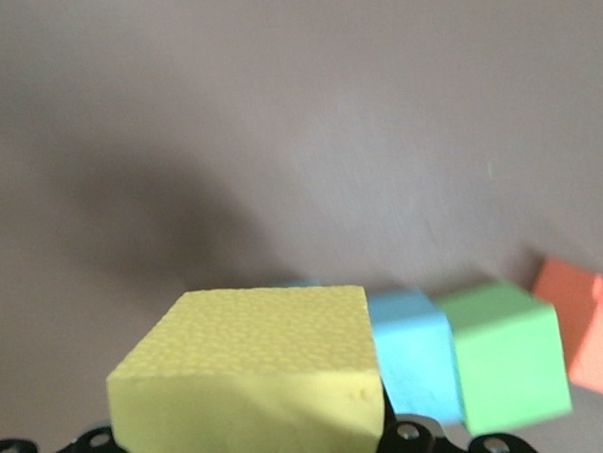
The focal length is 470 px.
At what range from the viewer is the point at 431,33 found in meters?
0.290

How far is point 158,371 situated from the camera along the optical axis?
10.7 cm

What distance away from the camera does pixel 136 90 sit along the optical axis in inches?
11.14

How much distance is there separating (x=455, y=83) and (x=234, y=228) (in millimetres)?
167

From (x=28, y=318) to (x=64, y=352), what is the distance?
1.21 inches

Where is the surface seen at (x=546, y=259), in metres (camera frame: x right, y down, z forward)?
(0.164, 0.022, 0.315)

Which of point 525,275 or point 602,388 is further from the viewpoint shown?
point 525,275

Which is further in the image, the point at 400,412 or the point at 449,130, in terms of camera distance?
the point at 449,130

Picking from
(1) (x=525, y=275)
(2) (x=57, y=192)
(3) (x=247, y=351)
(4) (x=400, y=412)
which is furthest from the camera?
(1) (x=525, y=275)

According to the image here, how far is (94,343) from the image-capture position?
0.991 ft

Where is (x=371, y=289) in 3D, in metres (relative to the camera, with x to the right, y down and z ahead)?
(0.046, 0.041, 0.310)

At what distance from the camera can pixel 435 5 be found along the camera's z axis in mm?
288

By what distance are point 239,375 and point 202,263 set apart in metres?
0.202

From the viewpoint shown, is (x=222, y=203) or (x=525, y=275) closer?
(x=222, y=203)

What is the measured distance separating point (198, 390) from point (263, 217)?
0.648 feet

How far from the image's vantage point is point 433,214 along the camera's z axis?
12.04 inches

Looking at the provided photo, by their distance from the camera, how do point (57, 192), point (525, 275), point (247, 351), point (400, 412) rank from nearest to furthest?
1. point (247, 351)
2. point (400, 412)
3. point (57, 192)
4. point (525, 275)

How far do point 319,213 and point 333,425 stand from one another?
0.202m

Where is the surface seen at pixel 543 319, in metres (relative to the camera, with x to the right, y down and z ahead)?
(0.133, 0.051, 0.259)

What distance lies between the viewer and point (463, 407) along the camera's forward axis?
0.867 ft

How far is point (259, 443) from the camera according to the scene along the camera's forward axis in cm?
10.7

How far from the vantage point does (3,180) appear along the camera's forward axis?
11.22 inches

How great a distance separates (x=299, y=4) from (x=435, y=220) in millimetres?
160
